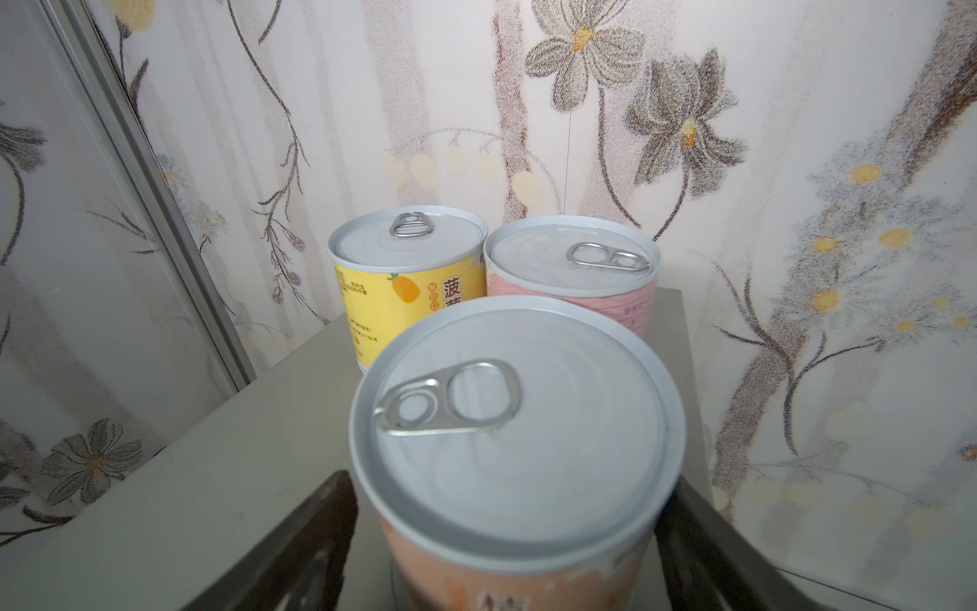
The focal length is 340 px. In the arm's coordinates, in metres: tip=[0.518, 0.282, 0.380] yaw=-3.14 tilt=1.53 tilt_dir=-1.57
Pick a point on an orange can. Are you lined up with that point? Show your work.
Orange can: pixel (513, 423)
Going straight down, the gripper lands at: (497, 490)
Error right in the image: about 0.004 m
Error up in the image: about -0.004 m
Image right, in the arm's axes = (cos(yaw), sin(yaw)) = (cos(-3.14), sin(-3.14)) = (-1.000, -0.002)
Image up, in the arm's axes = (-sin(yaw), cos(yaw)) = (0.002, -1.000)
Move = error right * image right + error up * image up = 0.004 * (-1.000, -0.002) + (-0.004) * (0.002, -1.000) = (-0.004, 0.004) m
New position = tip + move = (0.518, 0.282) + (-0.004, 0.004) = (0.514, 0.286) m
Distance to move = sqrt((-0.004)^2 + 0.004^2) = 0.006 m
Lined up (within 0.02 m)? 0.006 < 0.02, so yes
